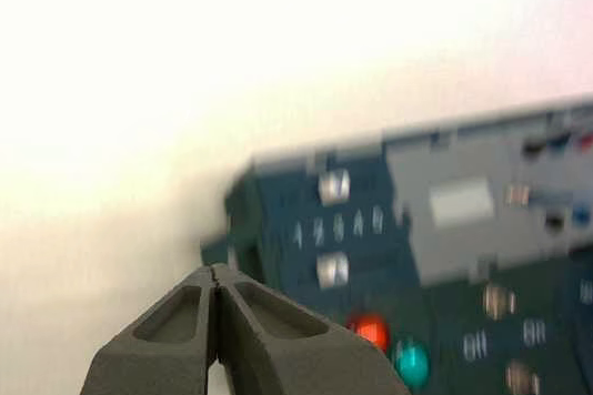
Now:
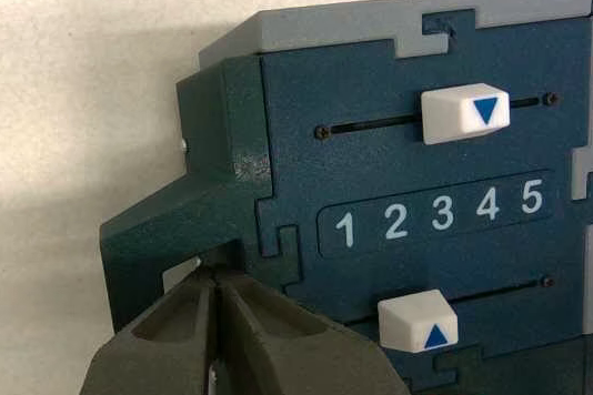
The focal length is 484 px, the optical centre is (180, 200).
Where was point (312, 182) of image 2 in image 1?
[281, 221]
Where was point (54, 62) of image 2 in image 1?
[168, 196]
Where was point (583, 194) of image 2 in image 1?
[401, 223]
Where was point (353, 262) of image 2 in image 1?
[303, 252]
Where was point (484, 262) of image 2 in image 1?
[362, 252]
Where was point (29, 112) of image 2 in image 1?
[157, 219]
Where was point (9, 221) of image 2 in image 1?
[147, 272]
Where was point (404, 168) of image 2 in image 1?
[318, 214]
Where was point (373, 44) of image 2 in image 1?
[297, 171]
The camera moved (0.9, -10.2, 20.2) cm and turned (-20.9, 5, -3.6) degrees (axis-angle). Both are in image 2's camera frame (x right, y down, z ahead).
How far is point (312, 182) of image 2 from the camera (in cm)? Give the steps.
Match in image 1: (281, 221)
Lens distortion: small
Without the rotation = (281, 221) rotated by (20.9, -5, 3.6) degrees = (245, 45)
Parallax in y = 45 − 182 = -137 px
Pixels from centre = 45 − 200 = -155 px
Depth = (focal length × move down − pixels from centre × move ahead) / parallax = (484 × (-10.2) − (-155) × 20.2) / (-137) = (-4936.8 − (-3131)) / (-137) = -1805.8 / (-137) = 13.2 cm
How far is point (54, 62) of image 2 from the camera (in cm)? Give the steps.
Match in image 1: (168, 196)
Lens distortion: small
Without the rotation = (168, 196) rotated by (20.9, -5, 3.6) degrees = (129, 8)
Parallax in x = 129 − 54 = 75 px
Pixels from centre = 129 − 180 = -51 px
Depth = (focal length × move right − pixels from centre × move ahead) / parallax = (484 × 0.9 − (-51) × 20.2) / 75 = (435.6 − (-1030.2)) / 75 = 1465.8 / 75 = 19.5 cm
